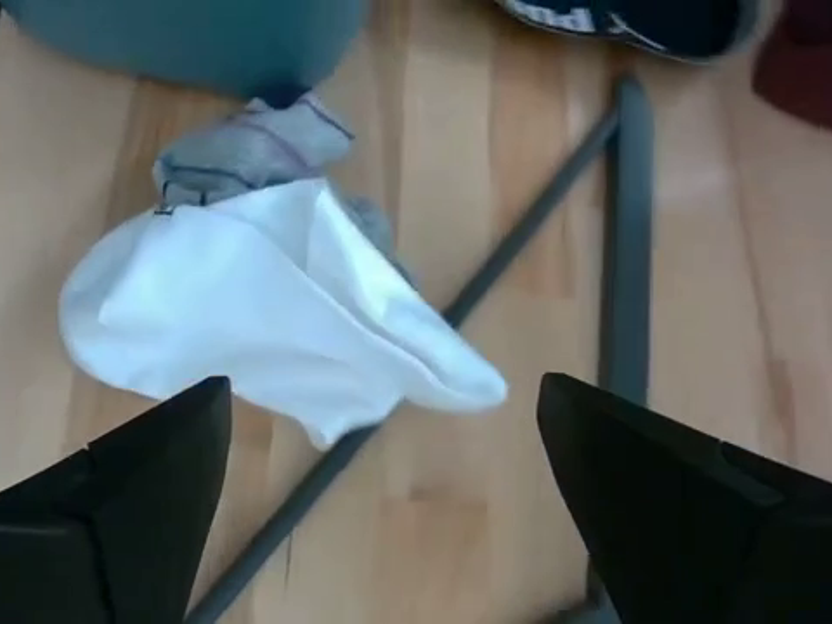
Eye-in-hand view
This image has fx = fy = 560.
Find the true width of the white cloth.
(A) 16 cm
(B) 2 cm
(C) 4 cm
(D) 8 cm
D
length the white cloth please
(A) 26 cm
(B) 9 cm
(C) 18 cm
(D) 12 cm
D
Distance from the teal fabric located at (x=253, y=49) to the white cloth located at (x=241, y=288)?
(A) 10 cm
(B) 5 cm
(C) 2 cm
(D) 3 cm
A
